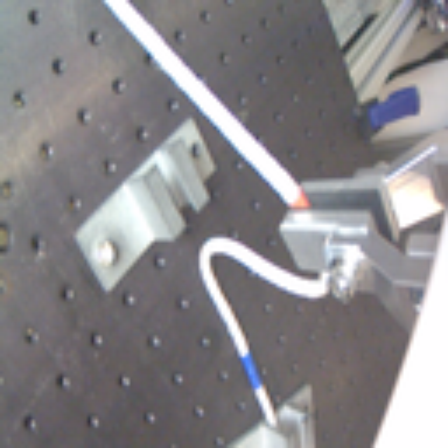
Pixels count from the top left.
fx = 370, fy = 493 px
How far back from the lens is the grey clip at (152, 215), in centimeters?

roughly 19.5 centimeters

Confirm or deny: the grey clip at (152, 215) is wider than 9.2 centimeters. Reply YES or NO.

NO

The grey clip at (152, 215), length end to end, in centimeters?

roughly 8.9 centimeters

